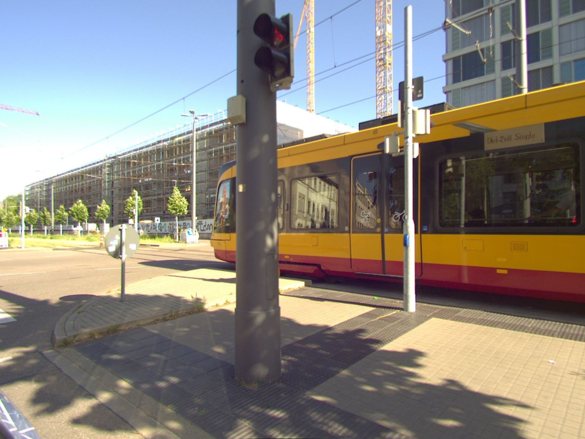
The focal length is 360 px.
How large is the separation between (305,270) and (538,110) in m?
5.27

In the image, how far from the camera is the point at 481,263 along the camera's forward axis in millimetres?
5853

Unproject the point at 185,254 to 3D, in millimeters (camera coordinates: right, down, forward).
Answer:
(-6337, 2025, 21466)

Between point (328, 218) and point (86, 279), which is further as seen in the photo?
point (86, 279)

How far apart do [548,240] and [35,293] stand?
32.2 feet

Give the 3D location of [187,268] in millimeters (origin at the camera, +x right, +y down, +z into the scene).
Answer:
(-3733, 1696, 12927)

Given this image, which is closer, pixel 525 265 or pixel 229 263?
pixel 525 265

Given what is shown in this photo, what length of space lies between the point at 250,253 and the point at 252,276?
0.79m

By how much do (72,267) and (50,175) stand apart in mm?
18135

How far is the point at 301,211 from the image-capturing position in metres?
9.59

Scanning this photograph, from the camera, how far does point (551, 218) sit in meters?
5.23

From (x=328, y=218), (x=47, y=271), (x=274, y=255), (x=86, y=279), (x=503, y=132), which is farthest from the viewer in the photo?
(x=47, y=271)

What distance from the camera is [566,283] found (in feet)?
16.8

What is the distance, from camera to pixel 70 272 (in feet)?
39.2

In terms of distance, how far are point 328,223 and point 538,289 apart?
4164 millimetres

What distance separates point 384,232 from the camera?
281 inches

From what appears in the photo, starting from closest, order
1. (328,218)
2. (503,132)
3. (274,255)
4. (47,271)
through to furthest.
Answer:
(503,132)
(328,218)
(274,255)
(47,271)

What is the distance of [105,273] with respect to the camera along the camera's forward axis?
1168cm

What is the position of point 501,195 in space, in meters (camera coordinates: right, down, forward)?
(3.28, -0.37, 5.79)

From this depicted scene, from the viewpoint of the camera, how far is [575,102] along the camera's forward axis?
203 inches

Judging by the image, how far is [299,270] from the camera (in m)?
8.64

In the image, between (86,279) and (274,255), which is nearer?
(274,255)

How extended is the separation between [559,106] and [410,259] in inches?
124
